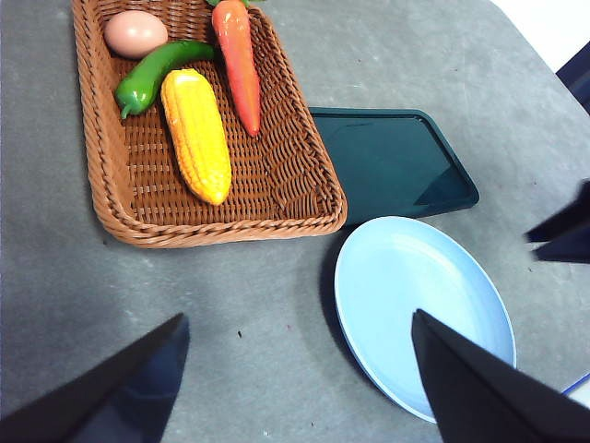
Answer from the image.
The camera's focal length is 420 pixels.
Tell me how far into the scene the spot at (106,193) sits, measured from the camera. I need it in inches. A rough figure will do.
~11in
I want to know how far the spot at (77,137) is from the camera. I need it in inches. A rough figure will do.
~14in
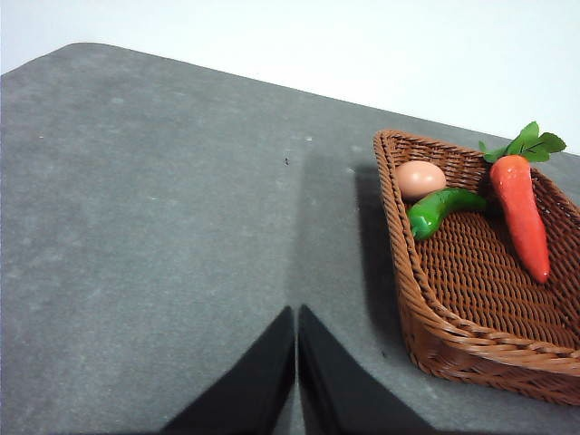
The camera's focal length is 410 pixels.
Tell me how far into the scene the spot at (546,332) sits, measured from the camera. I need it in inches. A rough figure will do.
~12in
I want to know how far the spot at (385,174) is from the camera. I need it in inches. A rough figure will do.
~14in
